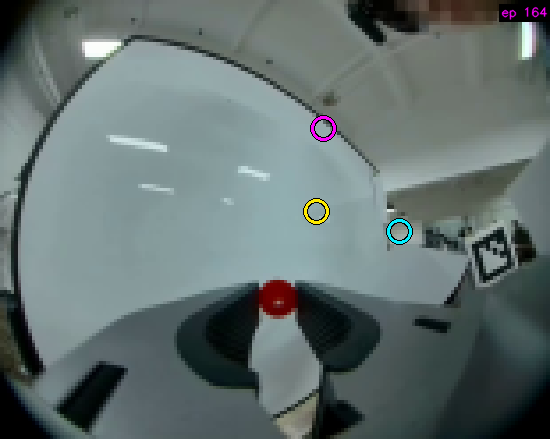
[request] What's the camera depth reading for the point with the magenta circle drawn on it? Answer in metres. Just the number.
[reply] 0.399
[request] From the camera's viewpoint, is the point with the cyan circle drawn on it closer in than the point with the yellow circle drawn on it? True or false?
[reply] false
